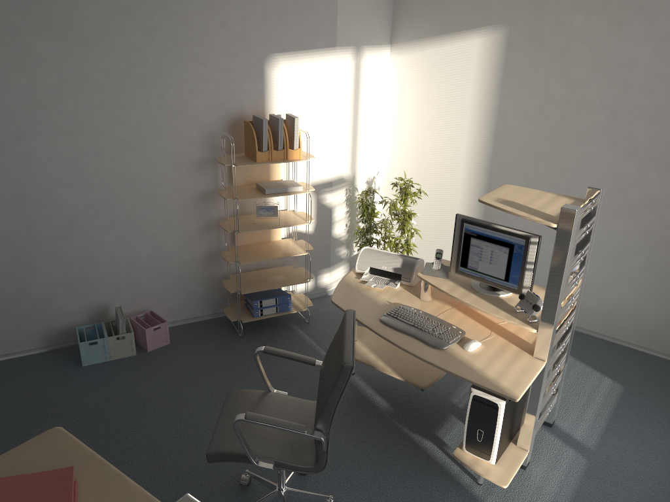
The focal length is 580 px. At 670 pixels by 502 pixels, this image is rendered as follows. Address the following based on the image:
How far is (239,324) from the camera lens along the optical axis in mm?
4751

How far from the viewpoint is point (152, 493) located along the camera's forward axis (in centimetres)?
307

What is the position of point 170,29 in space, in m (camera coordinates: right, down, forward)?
(-1.11, -1.50, 3.93)

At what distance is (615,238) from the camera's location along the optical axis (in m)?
4.45

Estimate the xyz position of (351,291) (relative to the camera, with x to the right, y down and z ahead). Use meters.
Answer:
(0.11, 0.26, 3.72)

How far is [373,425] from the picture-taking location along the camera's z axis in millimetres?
3638

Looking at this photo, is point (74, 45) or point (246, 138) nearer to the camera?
point (74, 45)

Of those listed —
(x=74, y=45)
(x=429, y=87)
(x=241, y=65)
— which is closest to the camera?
(x=74, y=45)

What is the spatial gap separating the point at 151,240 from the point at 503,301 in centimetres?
261

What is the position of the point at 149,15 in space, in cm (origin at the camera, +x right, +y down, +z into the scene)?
(-123, -156, 384)

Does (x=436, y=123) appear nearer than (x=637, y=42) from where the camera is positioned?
No

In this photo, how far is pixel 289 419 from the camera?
9.42 feet

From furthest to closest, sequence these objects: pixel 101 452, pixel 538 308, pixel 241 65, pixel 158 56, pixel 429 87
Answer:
1. pixel 429 87
2. pixel 241 65
3. pixel 158 56
4. pixel 101 452
5. pixel 538 308

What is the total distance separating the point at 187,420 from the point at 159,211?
1.58 m

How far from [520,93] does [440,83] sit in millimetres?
697

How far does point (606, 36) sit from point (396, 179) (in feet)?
6.34

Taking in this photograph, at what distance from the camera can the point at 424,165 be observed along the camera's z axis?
17.2 ft

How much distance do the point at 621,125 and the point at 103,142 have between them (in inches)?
145

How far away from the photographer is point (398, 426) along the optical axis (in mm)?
3632

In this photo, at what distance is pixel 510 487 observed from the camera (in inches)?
126

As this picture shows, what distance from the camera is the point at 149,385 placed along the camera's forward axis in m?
3.94

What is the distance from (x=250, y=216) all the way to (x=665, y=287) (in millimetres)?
3186

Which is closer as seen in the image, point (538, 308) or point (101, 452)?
point (538, 308)
